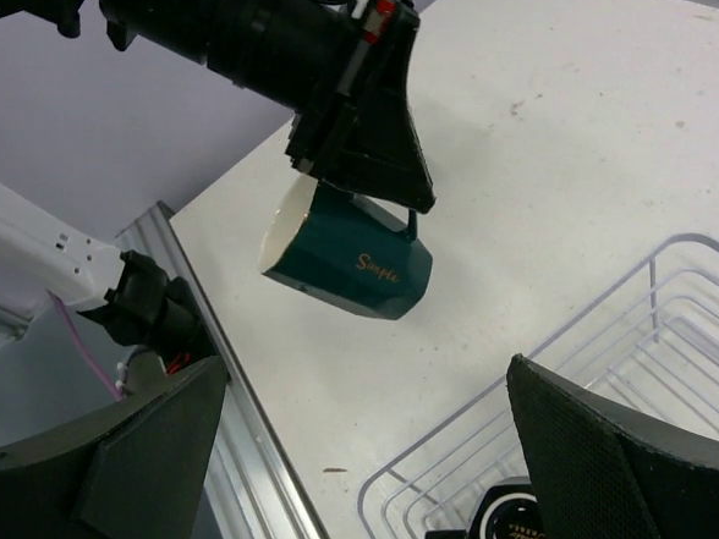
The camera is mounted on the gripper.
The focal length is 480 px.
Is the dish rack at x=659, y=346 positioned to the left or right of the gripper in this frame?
right
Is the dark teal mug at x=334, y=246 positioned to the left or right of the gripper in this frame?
left
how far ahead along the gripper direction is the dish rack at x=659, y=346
5.7 inches
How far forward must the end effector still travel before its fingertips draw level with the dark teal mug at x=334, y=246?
5.2 inches
